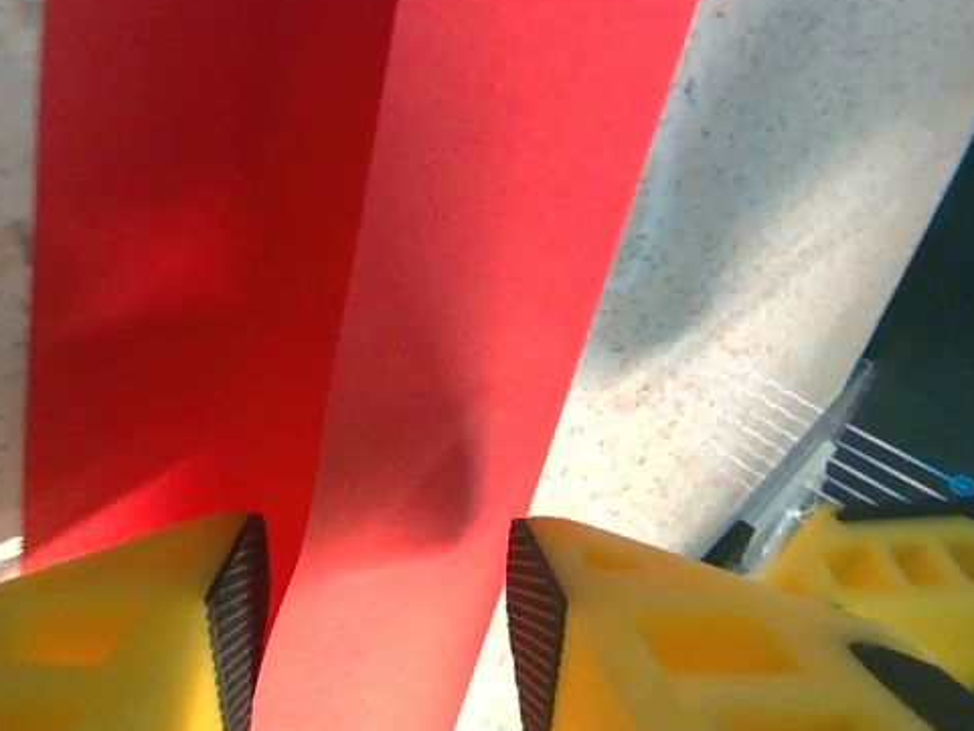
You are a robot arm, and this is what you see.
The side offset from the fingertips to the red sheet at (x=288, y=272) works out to 0.5 inches left.
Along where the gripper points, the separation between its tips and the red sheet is 0.7 inches.
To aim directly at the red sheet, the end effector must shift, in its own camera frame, up.
